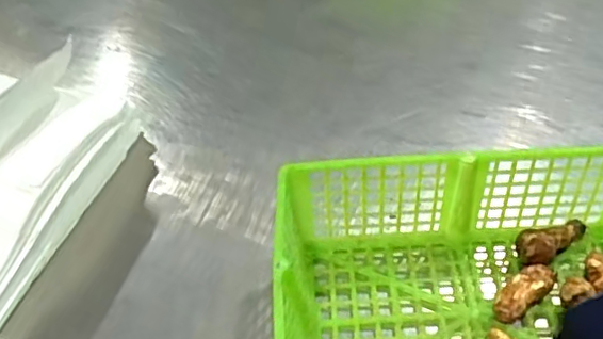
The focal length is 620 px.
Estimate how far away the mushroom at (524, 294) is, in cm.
56.3
